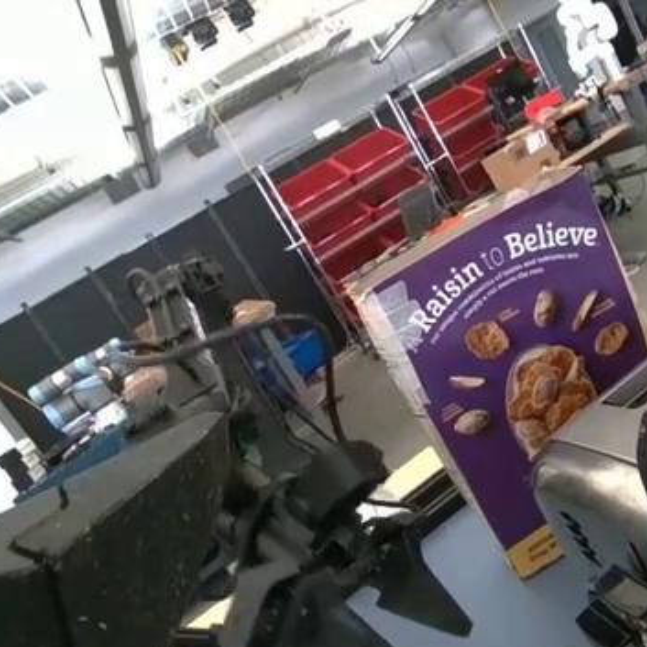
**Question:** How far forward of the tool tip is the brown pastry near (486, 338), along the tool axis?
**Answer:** Around 0.334 m.

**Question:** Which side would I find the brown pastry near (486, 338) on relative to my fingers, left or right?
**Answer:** Right.

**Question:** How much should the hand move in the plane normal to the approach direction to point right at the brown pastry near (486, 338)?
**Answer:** 0.077 m right / 0.109 m down.

